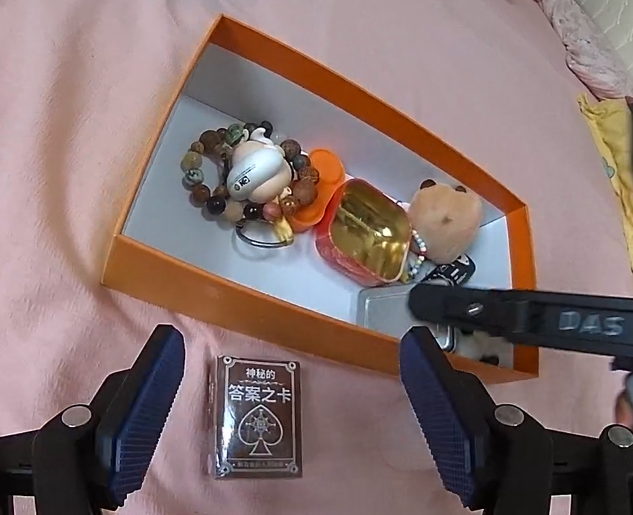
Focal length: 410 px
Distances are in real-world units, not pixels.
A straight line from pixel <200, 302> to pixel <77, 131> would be 0.11 m long.
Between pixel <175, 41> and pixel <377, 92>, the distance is 0.16 m.
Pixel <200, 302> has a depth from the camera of 0.16 m.
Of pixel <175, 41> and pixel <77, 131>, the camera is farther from pixel <175, 41>.
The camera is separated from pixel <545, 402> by 0.29 m.
